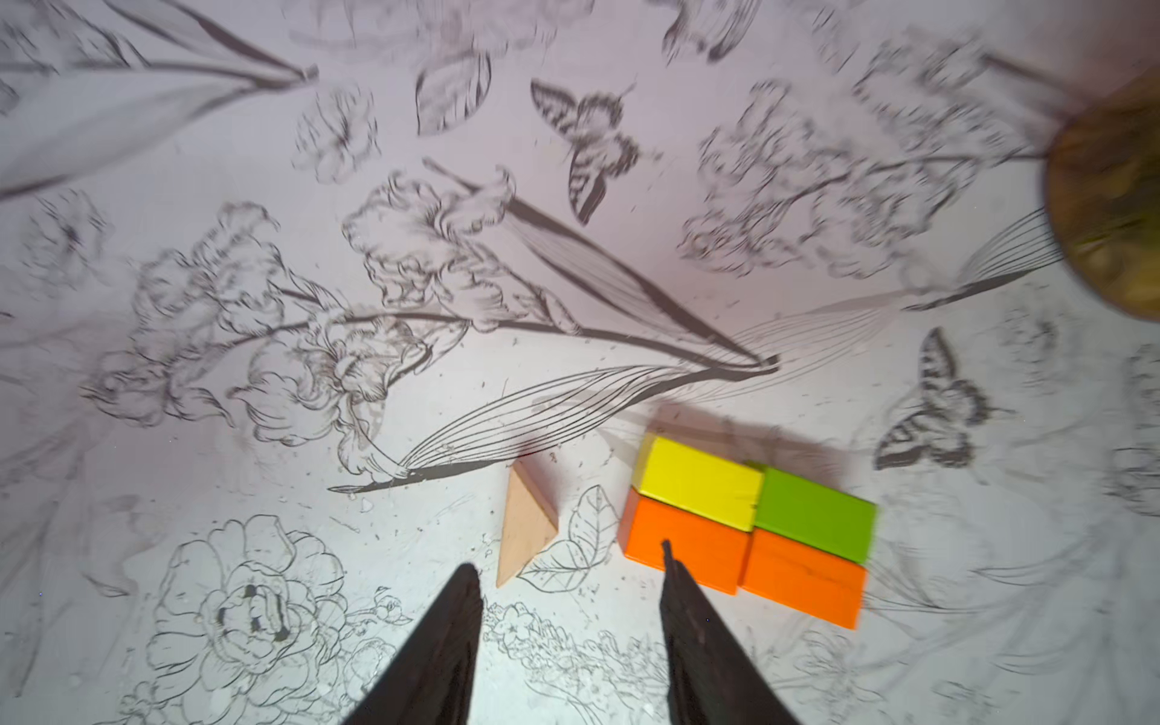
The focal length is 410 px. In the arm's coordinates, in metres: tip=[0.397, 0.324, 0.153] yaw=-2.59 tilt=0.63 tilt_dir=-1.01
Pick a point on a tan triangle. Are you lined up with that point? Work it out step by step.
Tan triangle: at (526, 527)
Where the gripper would land if lowered vertically: (574, 491)
Offset right in the picture ≈ -0.026 m
Offset up in the picture ≈ -0.017 m
Picture right, in the arm's axes = (cos(yaw), sin(yaw)) = (cos(-2.59), sin(-2.59)) = (-0.852, -0.524)
Picture up, in the arm's axes = (-sin(yaw), cos(yaw)) = (0.524, -0.852)
Move = offset right × picture right + offset up × picture up = -0.026 × (-0.852, -0.524) + (-0.017) × (0.524, -0.852) = (0.013, 0.028) m
New position = tip + move = (0.397, 0.324) + (0.013, 0.028) = (0.410, 0.352) m
Distance to move = √(0.013² + 0.028²) = 0.031 m
Lined up (within 0.02 m)? 0.031 ≥ 0.02, so no
